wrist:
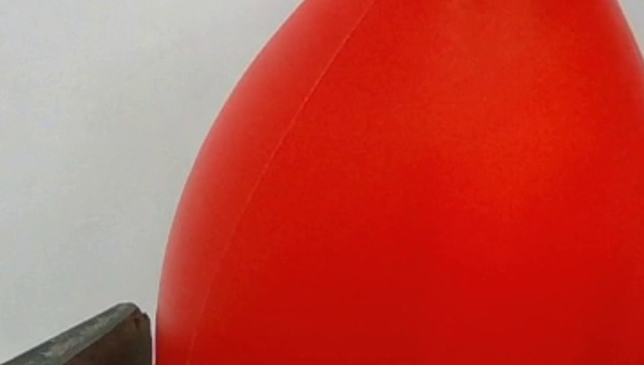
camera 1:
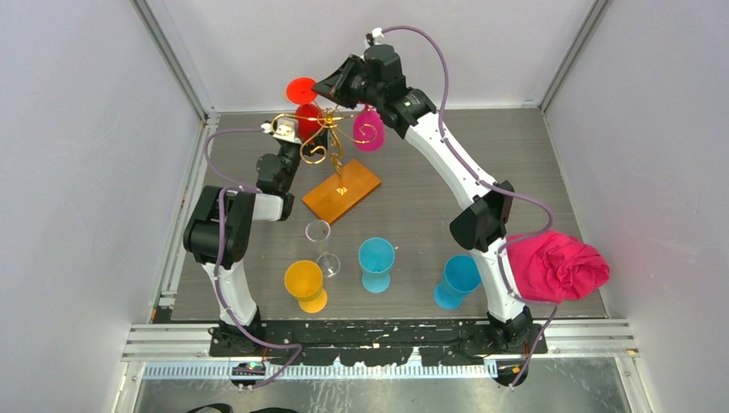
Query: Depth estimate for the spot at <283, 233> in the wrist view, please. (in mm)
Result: 86
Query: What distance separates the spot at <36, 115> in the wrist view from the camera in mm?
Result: 381
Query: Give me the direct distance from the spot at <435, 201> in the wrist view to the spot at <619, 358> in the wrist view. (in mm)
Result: 32
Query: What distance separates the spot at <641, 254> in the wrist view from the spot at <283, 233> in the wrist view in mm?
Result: 42
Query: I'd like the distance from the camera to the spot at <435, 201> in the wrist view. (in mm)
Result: 80
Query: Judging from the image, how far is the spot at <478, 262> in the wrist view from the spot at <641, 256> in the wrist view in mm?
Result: 22
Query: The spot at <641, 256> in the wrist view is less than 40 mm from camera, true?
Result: No
